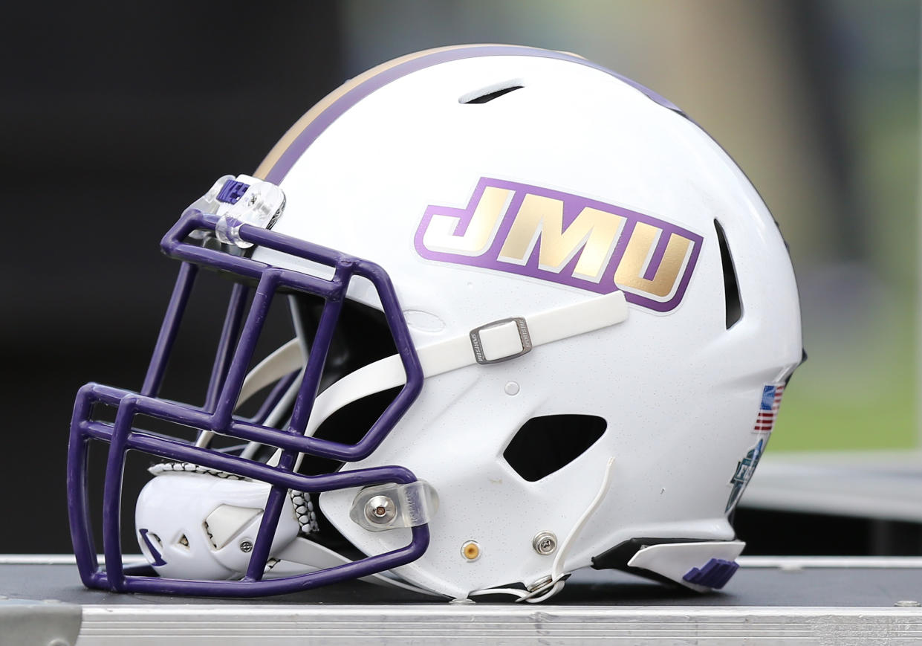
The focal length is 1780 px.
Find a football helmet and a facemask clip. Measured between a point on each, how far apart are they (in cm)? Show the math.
Football helmet: pixel (461, 350), depth ~ 85.2 cm
Facemask clip: pixel (394, 505), depth ~ 84.9 cm
Difference across the image ~ 8.1 cm
Depth difference = 85.2 - 84.9 = 0.3 cm
Distance = sqrt(difference across the image**2 + depth difference**2) = sqrt(8.1**2 + 0.3**2) = 8.1 cm
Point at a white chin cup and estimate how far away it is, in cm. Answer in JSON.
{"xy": [205, 524], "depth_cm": 87.6}
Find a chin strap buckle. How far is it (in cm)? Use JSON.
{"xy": [501, 340], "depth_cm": 85.2}
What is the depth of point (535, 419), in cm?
87.4
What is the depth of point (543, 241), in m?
0.859
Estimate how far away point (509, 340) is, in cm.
85.2
